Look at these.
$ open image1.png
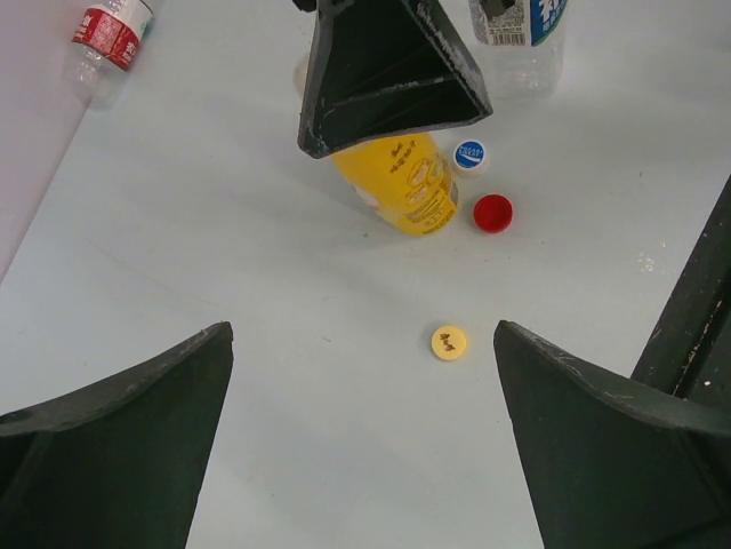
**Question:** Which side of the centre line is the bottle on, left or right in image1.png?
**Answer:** Right

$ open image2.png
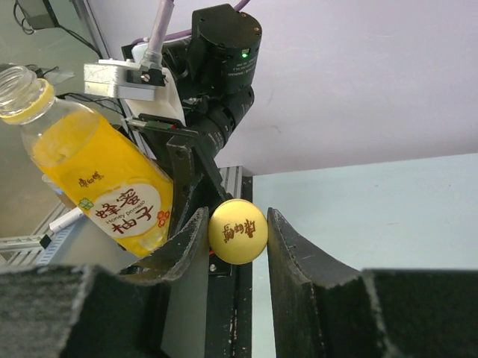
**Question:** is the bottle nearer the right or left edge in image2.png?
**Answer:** Left

